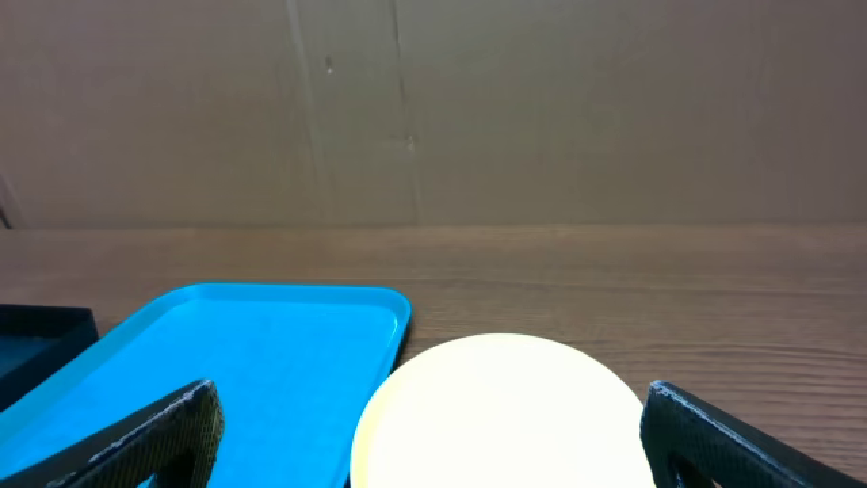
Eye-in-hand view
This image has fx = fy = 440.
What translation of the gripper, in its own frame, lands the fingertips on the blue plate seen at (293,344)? 13.2 centimetres left, 19.2 centimetres down, 26.8 centimetres forward
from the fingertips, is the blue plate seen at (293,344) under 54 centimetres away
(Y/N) Y
